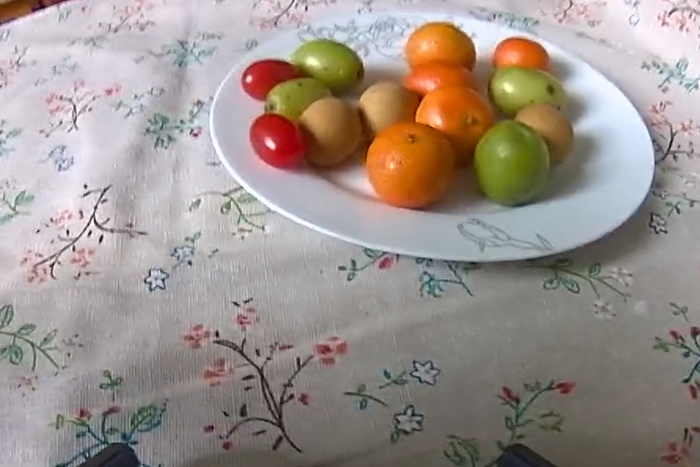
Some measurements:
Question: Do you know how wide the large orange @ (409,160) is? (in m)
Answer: My estimate is 0.033 m.

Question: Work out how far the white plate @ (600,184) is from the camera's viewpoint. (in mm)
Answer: The white plate @ (600,184) sits about 218 mm away.

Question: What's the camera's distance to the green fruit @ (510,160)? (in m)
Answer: 0.201 m from the camera.

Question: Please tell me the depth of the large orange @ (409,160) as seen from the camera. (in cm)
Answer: Looks like 20.2 cm.

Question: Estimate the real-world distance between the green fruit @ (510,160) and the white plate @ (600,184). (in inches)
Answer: Approximately 2.0 in.

